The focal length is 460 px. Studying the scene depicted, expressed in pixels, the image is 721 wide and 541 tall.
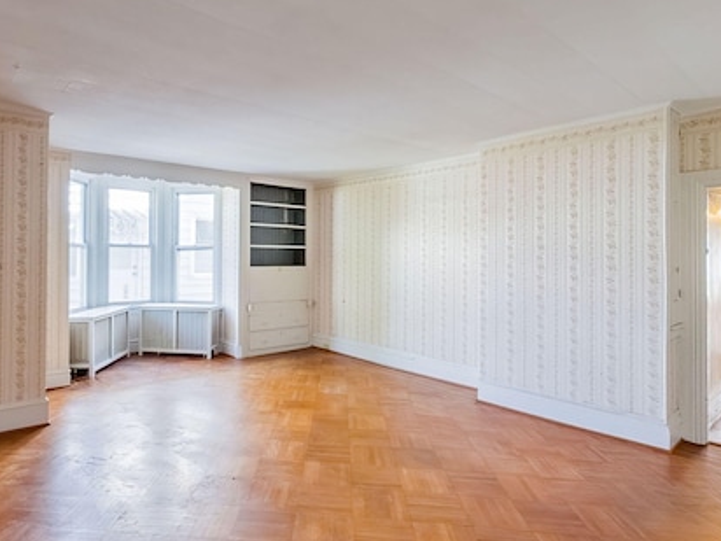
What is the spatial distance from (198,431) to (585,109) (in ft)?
12.3

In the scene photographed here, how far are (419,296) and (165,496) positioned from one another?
3731mm

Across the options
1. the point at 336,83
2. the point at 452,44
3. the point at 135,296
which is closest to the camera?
the point at 452,44

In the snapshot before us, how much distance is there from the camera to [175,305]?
6114 millimetres

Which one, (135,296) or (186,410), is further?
(135,296)

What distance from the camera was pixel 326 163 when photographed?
17.7 feet

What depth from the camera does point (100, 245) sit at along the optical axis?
5.63 meters

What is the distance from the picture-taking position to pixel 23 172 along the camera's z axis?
316cm

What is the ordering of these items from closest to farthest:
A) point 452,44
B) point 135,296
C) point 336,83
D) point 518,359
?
point 452,44, point 336,83, point 518,359, point 135,296

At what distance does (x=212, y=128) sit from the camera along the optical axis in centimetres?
370

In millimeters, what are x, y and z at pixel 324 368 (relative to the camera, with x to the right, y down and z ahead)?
(-469, 1177, 5641)

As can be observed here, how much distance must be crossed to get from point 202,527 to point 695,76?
3.72 metres

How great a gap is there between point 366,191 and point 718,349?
3.82 meters

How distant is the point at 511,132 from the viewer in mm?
4176

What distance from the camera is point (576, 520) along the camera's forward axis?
2624 millimetres

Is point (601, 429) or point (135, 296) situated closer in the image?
point (601, 429)

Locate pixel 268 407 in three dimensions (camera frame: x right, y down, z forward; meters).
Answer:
(-0.84, 1.21, 4.11)

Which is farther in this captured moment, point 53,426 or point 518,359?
point 518,359

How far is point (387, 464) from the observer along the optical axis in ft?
10.2

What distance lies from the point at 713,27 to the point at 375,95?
168 cm

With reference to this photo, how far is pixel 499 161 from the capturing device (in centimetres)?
447

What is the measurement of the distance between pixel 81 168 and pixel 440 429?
13.7 feet

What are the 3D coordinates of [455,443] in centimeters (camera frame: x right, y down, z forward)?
(66, 125, 356)
